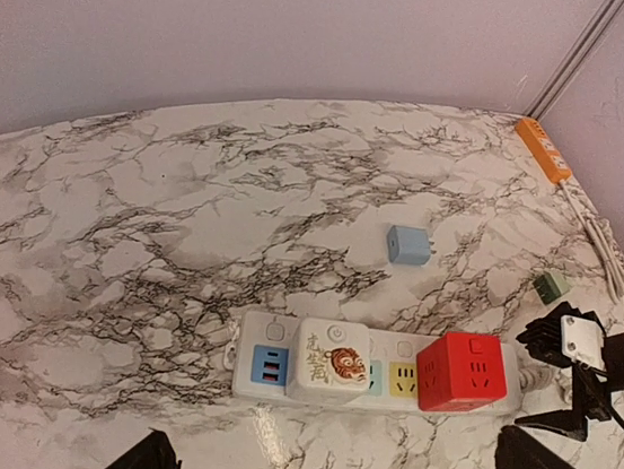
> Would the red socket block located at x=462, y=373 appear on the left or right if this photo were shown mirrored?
left
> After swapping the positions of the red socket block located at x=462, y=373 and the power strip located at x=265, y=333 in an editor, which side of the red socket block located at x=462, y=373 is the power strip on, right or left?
right
